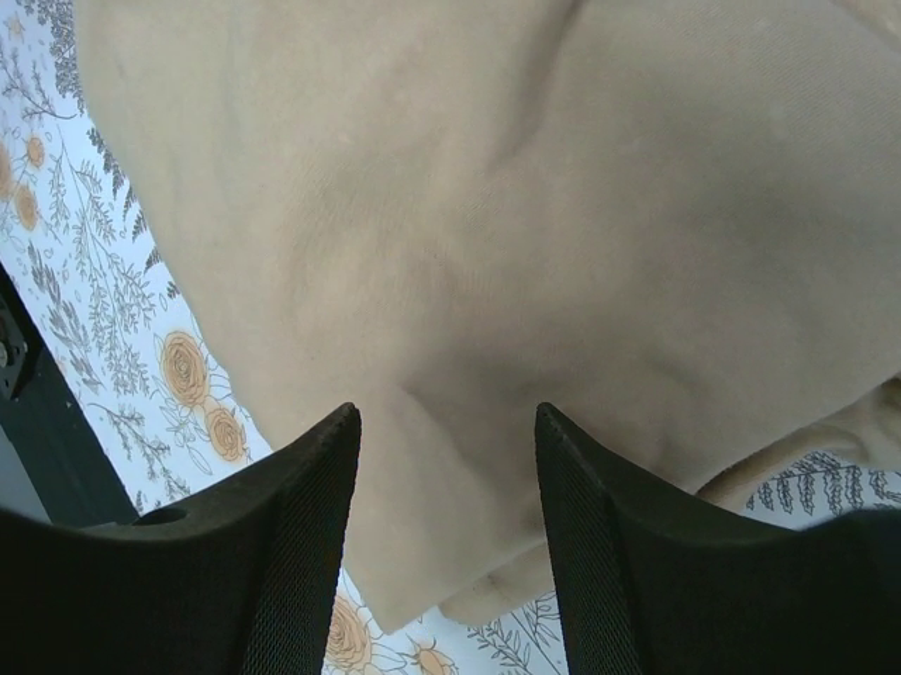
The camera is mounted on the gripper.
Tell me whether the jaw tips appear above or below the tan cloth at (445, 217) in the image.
In the image, the jaw tips are below the tan cloth at (445, 217).

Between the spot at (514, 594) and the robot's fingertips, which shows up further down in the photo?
In the photo, the spot at (514, 594) appears further down.

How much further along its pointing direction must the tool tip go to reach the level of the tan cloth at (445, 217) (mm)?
45 mm more.

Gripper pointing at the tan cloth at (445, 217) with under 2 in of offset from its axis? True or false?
True.

